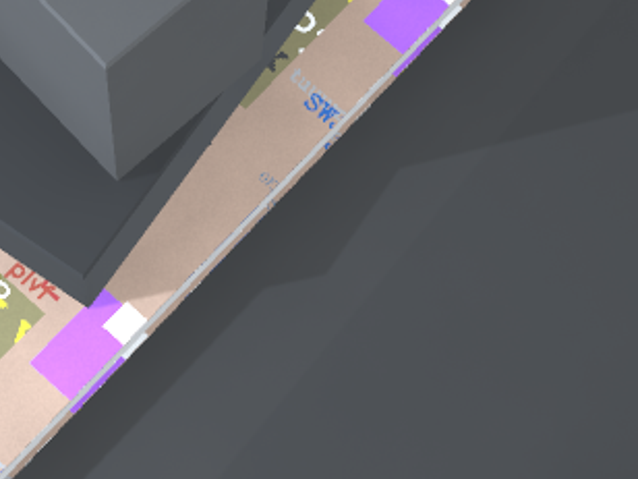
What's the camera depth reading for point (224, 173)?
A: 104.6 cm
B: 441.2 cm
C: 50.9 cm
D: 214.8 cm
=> C
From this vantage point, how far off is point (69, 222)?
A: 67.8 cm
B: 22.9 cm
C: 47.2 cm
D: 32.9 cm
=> C
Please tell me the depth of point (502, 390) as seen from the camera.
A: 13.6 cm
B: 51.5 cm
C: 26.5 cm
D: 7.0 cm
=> B
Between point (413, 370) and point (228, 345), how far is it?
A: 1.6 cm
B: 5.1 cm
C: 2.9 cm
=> B
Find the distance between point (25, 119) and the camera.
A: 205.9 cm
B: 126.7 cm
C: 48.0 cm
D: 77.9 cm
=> C
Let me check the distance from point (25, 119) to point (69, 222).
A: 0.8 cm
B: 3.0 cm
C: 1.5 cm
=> B
